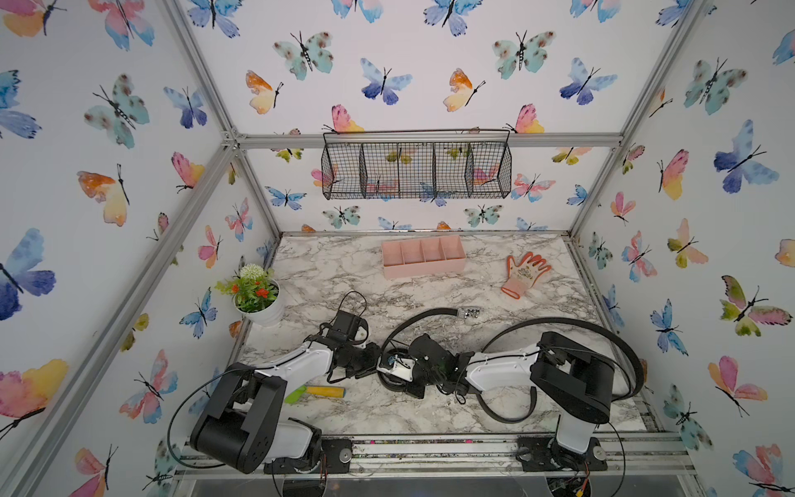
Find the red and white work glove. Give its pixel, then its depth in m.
(521, 276), 1.089 m
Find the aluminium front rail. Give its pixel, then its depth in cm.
(367, 450), 76.5 cm
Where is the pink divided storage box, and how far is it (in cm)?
(427, 255), 116.5 cm
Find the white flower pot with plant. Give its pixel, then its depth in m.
(255, 290), 0.870 m
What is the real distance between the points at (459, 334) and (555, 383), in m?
0.499
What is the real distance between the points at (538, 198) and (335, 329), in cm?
87.7
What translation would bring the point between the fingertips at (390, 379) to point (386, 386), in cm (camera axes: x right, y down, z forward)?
-1.0, 1.4, -1.1
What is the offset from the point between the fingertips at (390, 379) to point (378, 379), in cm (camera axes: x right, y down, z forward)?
-3.4, 0.4, 1.5
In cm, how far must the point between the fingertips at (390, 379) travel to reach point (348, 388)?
12.2
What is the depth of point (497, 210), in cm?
120.6
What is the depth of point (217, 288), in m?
0.912
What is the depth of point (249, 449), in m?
0.416
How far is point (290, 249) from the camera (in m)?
1.184
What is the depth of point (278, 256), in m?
1.165
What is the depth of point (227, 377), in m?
0.455
